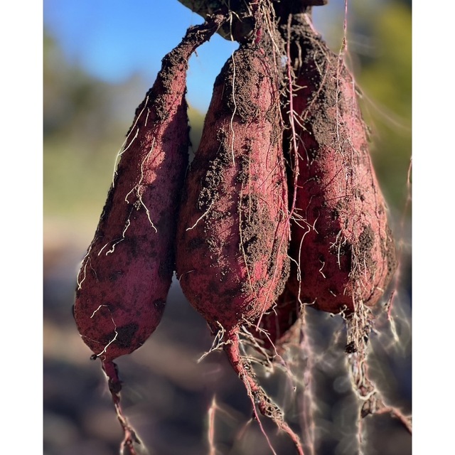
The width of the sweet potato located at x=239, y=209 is 5.8 cm.
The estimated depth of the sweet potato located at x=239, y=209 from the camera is 39.8 cm.
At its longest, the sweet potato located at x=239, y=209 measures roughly 20.0 cm.
